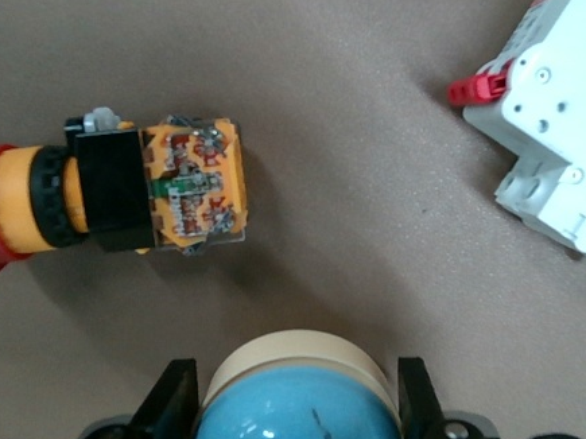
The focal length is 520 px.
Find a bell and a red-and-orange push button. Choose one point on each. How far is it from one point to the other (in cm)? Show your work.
Bell: pixel (302, 432), depth ≈ 12.1 cm
Red-and-orange push button: pixel (99, 197), depth ≈ 13.2 cm
Gap across the image ≈ 7.6 cm
Depth gap = 13.2 - 12.1 = 1.1 cm
Total distance = √(gap across the image² + depth gap²) = √(7.6² + 1.1²) = 7.7 cm
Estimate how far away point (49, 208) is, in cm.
13.3
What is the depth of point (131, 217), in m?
0.134
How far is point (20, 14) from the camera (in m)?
0.154
